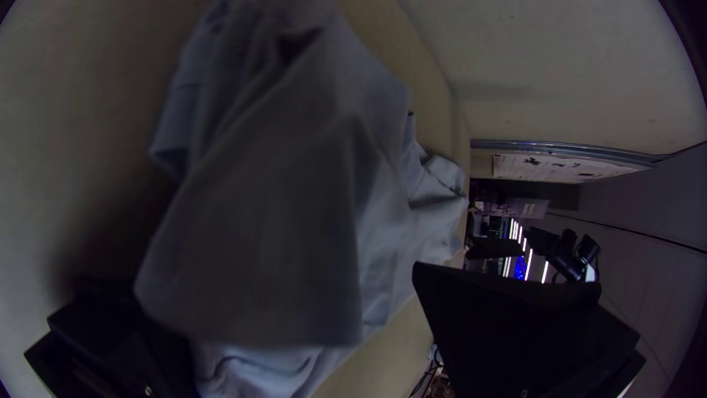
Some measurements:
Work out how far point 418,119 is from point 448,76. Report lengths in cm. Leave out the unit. 26.5
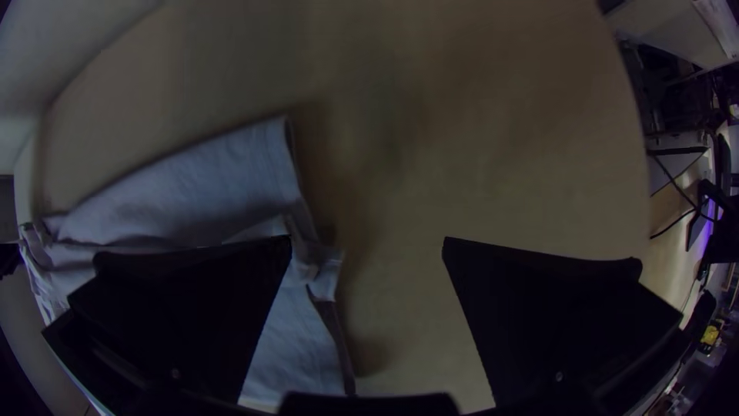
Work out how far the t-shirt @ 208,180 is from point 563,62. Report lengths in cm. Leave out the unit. 27.9
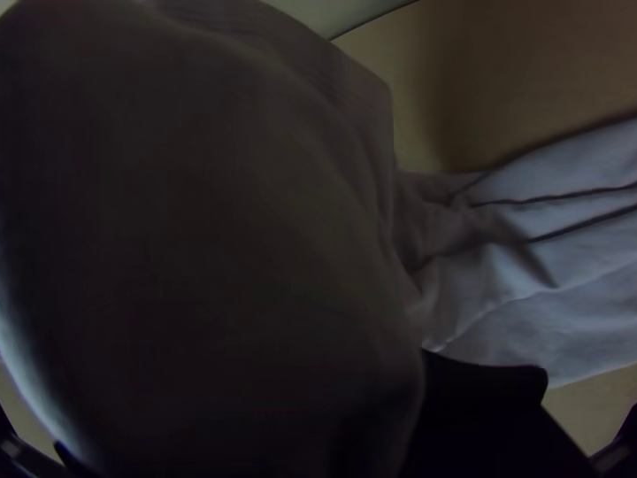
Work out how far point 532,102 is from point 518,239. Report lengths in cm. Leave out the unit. 11.9
